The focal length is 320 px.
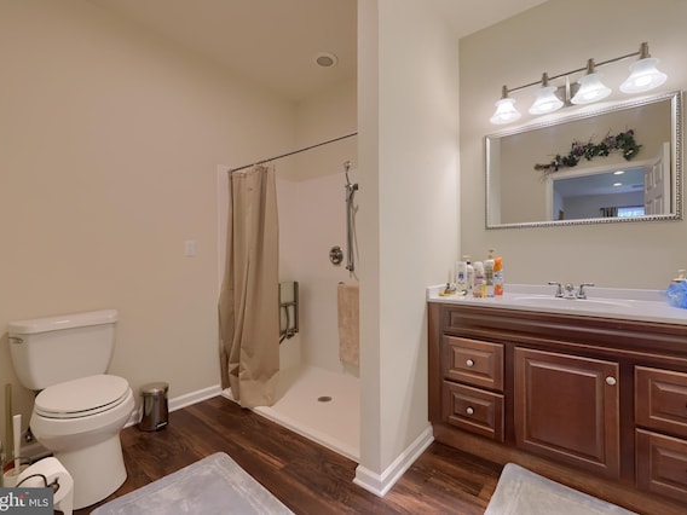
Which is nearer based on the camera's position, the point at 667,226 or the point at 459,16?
the point at 667,226

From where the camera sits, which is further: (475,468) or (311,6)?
(311,6)

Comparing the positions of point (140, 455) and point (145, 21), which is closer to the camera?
point (140, 455)

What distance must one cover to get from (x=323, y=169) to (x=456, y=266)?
5.18ft

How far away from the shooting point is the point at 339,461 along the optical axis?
5.62 ft

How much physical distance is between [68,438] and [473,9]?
3140 mm

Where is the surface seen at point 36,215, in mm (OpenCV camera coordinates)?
(-1663, -227, 1812)

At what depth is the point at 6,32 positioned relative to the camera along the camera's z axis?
1.73 metres

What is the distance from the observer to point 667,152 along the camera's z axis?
5.23ft

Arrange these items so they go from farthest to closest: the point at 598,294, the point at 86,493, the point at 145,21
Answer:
1. the point at 145,21
2. the point at 598,294
3. the point at 86,493

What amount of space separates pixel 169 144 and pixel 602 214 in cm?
283

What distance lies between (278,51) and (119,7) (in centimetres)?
99

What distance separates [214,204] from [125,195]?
60 centimetres

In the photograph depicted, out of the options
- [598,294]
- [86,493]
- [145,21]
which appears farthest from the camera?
[145,21]

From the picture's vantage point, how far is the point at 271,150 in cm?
299

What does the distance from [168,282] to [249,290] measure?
559 mm

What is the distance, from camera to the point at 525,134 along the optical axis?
2030mm

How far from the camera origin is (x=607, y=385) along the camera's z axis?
1.34 m

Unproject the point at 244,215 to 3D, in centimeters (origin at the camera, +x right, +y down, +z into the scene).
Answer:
(-77, -33, 255)

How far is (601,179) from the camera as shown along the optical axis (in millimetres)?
1781

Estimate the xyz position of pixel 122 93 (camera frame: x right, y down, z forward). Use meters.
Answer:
(-1.42, -1.06, 2.12)

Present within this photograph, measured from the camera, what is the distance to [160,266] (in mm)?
2294

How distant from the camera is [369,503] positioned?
142 centimetres
